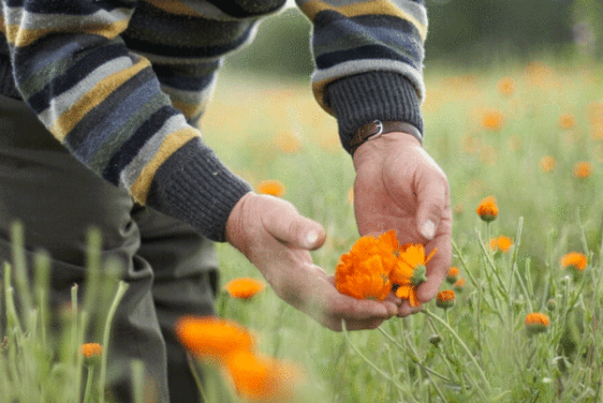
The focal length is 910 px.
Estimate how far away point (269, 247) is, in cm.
84.5
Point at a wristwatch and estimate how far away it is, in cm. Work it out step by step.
Pixel: (382, 129)
Endpoints: (352, 138), (416, 127)
Size in the image = √((416 - 352)² + (138 - 127)²) = 65 px
Actual size ≈ 6.9 cm
Depth = focal length × actual size / size in the image = 910 × 6.9 / 65 = 96.6 cm
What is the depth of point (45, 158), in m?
1.025
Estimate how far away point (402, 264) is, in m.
0.812
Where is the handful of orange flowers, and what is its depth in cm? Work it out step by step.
Pixel: (382, 268)
Endpoints: (335, 273), (426, 264)
Size in the image = √((426 - 335)² + (273 - 264)²) = 91 px
Actual size ≈ 8.1 cm
Depth = focal length × actual size / size in the image = 910 × 8.1 / 91 = 81.0 cm
